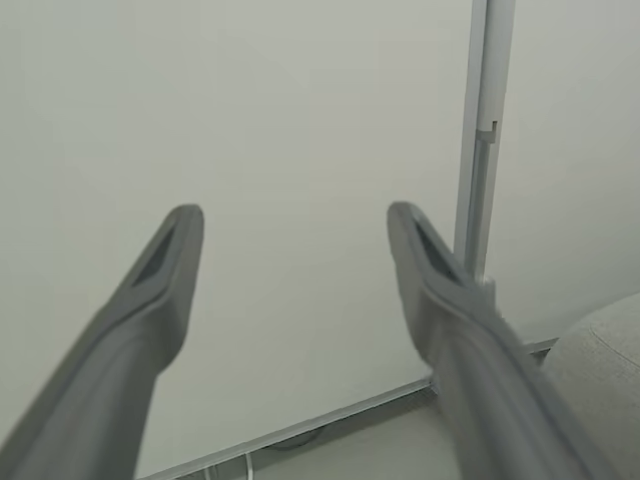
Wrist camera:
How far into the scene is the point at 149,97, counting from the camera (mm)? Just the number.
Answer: 507
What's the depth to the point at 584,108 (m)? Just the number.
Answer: 0.794
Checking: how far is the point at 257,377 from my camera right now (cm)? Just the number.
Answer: 69.9
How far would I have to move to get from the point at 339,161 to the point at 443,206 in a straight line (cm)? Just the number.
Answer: 20.0
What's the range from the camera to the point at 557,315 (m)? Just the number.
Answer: 0.961
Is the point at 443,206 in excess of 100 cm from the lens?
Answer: Nope
